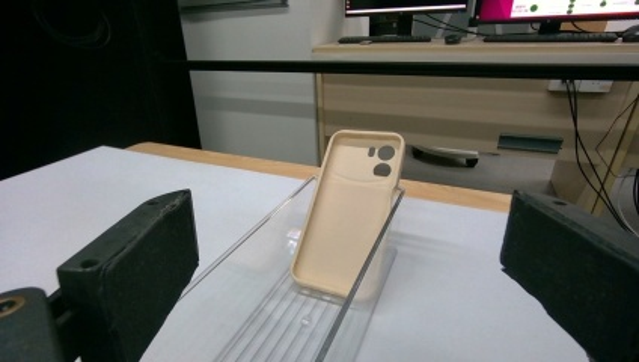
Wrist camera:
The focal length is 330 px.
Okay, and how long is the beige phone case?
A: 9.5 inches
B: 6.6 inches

B

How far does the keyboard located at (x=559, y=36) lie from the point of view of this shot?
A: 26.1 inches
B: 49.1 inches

B

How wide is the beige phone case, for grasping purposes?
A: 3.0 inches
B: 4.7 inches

A

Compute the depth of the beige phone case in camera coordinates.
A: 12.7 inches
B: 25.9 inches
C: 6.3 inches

A

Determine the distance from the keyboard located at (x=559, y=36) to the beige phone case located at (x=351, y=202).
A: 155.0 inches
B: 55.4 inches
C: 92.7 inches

B

